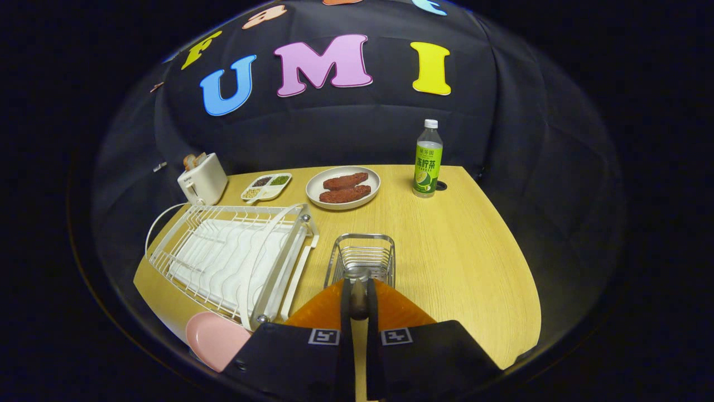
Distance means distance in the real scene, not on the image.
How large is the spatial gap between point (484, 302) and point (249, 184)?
771 millimetres

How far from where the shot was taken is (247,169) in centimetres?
72.7

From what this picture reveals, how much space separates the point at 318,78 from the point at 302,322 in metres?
0.752

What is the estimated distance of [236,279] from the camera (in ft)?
0.835

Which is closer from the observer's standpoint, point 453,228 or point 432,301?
point 432,301

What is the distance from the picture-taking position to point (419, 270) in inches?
10.88

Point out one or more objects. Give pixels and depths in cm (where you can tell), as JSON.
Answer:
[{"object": "white dish rack", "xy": [231, 259], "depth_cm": 29.3}, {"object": "pink plate", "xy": [215, 339]}, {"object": "spoon", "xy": [358, 293]}, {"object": "wire basket", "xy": [361, 258]}]

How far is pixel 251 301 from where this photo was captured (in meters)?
0.220

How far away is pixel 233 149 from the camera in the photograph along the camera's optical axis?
653mm

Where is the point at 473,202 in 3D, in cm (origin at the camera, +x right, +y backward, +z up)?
(28.5, -40.9, 1.8)

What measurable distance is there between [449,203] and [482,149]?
1.783 ft

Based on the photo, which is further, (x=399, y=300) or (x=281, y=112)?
(x=281, y=112)

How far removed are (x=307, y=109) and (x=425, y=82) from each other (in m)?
0.467

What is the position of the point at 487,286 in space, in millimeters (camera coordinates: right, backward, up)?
(209, -226, -150)

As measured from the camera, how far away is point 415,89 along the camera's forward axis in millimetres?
524

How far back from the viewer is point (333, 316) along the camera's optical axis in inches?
3.35

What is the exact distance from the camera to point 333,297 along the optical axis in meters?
0.108

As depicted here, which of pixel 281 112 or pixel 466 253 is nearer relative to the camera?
pixel 466 253
